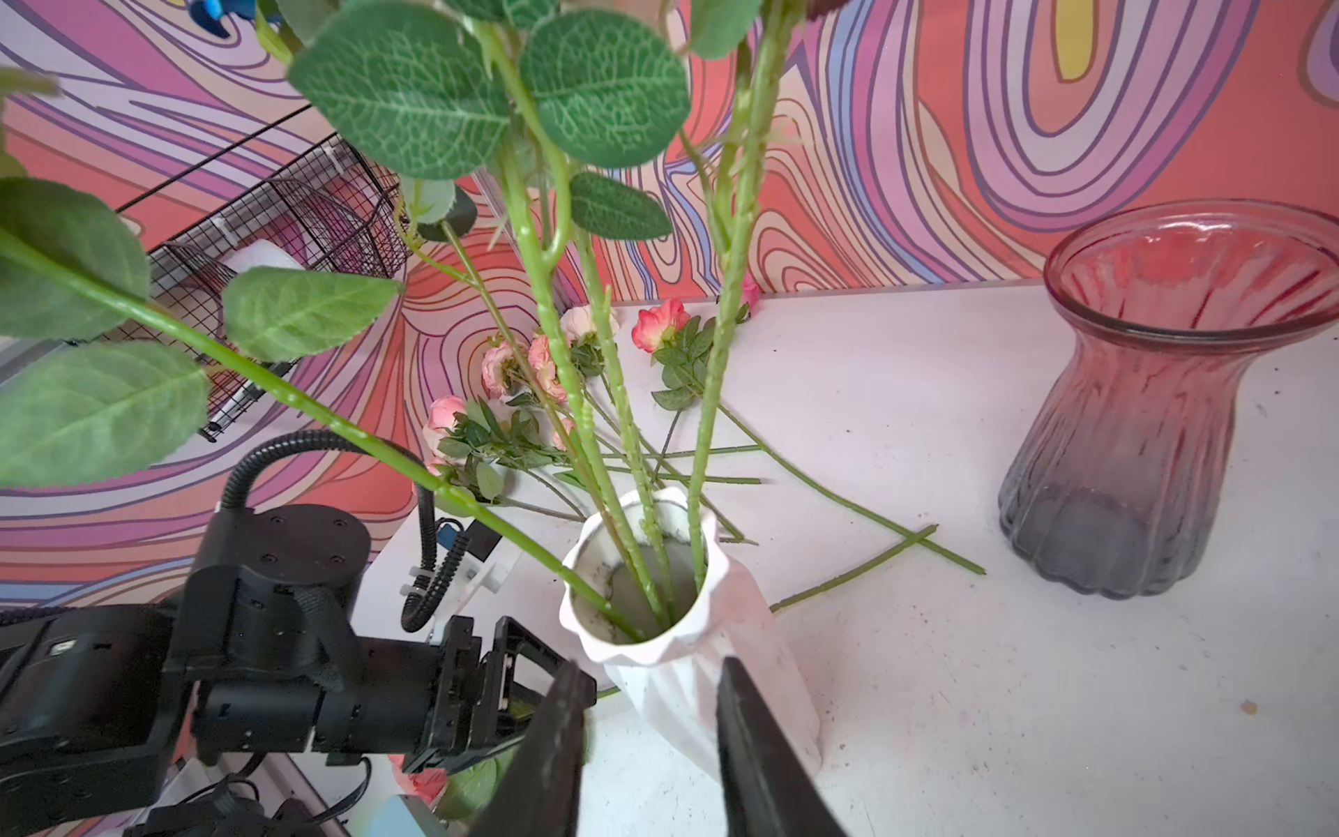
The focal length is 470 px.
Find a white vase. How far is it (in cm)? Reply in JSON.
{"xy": [667, 669], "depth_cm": 17.7}
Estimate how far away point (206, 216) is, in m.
0.501
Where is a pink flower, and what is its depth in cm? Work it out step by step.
Pixel: (662, 321)
Edges: (633, 341), (682, 304)
Size in pixels = √((682 - 633)² + (341 - 304)²) = 61 px
Physical size ≈ 8.4 cm
Distance = focal length × physical size / size in pixels = 470 × 8.4 / 61 = 64.7 cm
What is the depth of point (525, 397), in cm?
73.3
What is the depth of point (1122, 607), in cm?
30.6
